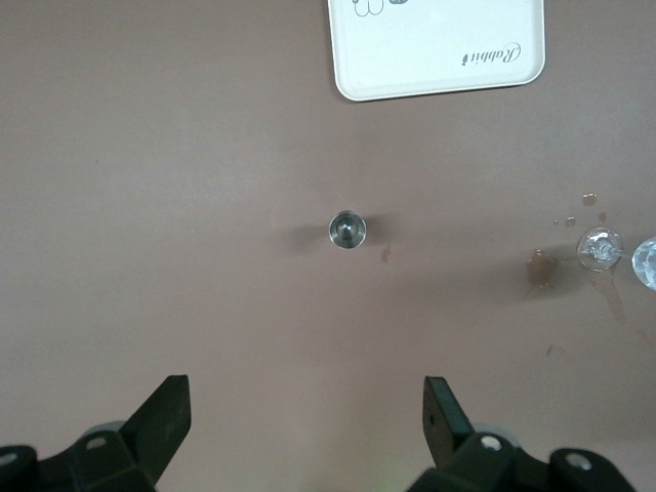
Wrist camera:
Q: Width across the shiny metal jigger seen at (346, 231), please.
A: 5.6 centimetres
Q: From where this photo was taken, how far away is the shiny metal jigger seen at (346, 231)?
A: 61.7 centimetres
